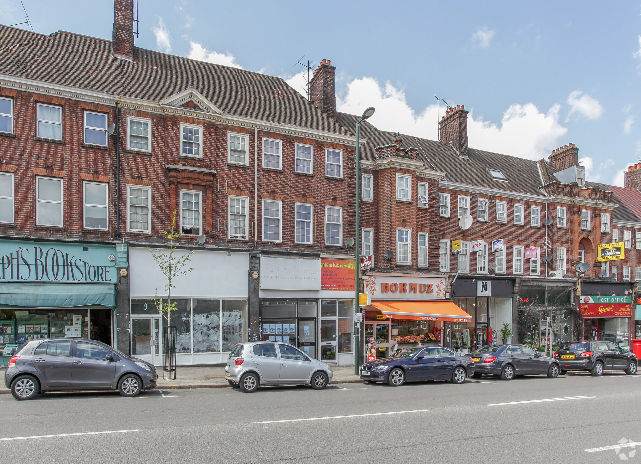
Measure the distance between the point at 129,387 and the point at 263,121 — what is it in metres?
12.7

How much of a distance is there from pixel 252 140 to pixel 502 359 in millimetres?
13731

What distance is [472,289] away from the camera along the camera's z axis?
2759 centimetres

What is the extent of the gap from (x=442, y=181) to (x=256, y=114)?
38.0ft

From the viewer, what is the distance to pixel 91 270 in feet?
58.8

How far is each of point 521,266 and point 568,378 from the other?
1100 centimetres

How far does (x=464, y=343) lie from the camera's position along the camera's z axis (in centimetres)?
2770

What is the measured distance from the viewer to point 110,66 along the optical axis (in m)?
20.9

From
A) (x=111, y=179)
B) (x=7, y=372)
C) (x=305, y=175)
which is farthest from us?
(x=305, y=175)

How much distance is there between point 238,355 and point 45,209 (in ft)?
30.6

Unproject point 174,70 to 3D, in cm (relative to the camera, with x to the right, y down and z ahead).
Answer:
(-685, -757, 2302)

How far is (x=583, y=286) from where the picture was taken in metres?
32.0

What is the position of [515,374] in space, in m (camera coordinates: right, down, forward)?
(7.67, 5.61, 19.39)

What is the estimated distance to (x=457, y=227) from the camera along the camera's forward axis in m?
28.2

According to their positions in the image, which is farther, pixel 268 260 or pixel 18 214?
pixel 268 260

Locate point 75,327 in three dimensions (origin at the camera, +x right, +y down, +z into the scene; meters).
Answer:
(-9.05, 3.51, 18.19)

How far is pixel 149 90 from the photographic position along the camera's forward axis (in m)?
20.2

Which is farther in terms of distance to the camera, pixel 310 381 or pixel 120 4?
pixel 120 4

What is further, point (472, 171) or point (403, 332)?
point (472, 171)

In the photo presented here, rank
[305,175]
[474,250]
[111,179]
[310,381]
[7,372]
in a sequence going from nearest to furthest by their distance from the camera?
[7,372] → [310,381] → [111,179] → [305,175] → [474,250]

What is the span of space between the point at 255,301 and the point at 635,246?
101 feet

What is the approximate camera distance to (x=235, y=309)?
67.8ft

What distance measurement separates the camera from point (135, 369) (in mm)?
12891
